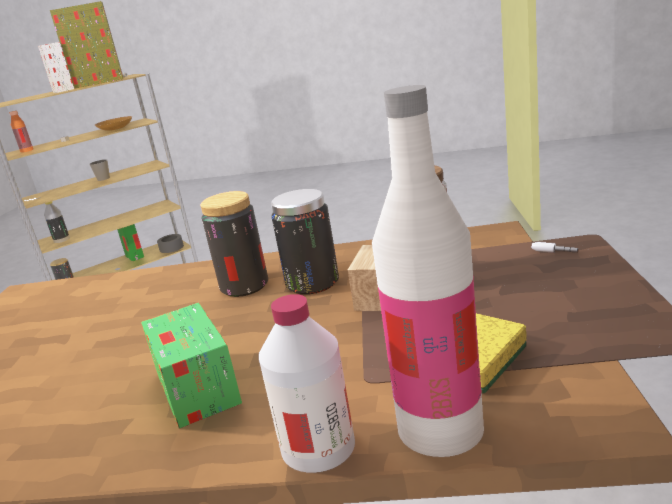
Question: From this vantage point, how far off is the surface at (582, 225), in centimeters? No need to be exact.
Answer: The distance from the camera to the surface at (582, 225) comes out to 275 cm.

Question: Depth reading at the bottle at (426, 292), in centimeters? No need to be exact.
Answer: The z-distance from the camera to the bottle at (426, 292) is 45 cm.

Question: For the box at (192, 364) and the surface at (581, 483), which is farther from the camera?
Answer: When the box at (192, 364) and the surface at (581, 483) are compared by camera distance, the farther is the box at (192, 364).

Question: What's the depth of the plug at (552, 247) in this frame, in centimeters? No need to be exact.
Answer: Seen from the camera, the plug at (552, 247) lies at a depth of 83 cm.

